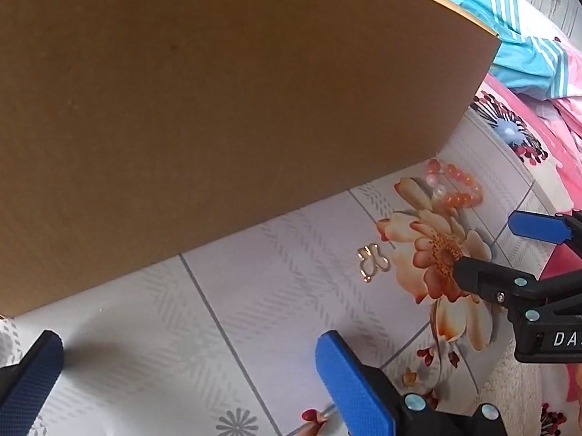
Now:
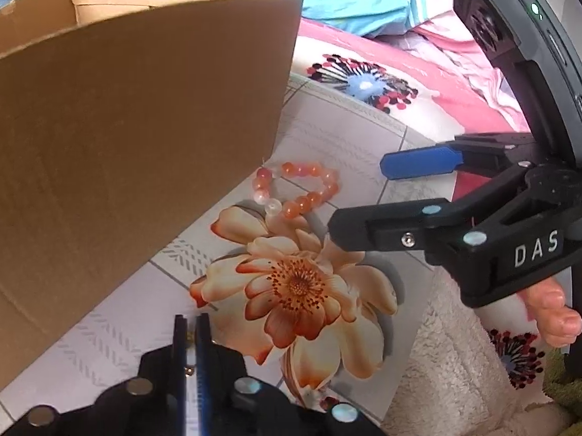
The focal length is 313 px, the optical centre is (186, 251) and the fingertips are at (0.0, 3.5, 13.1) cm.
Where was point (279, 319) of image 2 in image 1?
[433, 276]
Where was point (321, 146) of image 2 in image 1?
[472, 165]
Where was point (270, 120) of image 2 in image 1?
[447, 125]
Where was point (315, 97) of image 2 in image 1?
[472, 124]
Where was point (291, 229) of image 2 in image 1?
[447, 215]
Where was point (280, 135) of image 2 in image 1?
[445, 142]
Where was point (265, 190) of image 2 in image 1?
[435, 176]
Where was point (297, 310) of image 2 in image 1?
[445, 275]
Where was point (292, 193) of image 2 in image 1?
[451, 189]
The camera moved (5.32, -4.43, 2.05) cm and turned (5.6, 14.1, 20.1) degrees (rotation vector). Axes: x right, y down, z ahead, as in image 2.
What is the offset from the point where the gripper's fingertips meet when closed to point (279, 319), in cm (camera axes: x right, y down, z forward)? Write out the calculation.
Match in image 1: (433, 276)
Lens distortion: too large to triangulate
Depth by eye: about 13.4 cm
Right of the camera: about 4.2 cm
Down from the camera: about 3.1 cm
From the fingertips = (right, down, depth) - fingertips = (4.2, 3.1, 13.4) - (0.0, 3.5, 13.1) = (4.2, -0.4, 0.3) cm
Would closing now pinch that exact spot? maybe
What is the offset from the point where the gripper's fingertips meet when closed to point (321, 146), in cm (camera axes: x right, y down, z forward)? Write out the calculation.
Match in image 1: (472, 165)
Lens distortion: too large to triangulate
Depth by eye: about 20.1 cm
Right of the camera: about 9.7 cm
Down from the camera: about -7.5 cm
From the fingertips = (right, down, depth) - fingertips = (9.7, -7.5, 20.1) - (0.0, 3.5, 13.1) = (9.7, -11.0, 7.0) cm
Would closing now pinch that exact spot? no
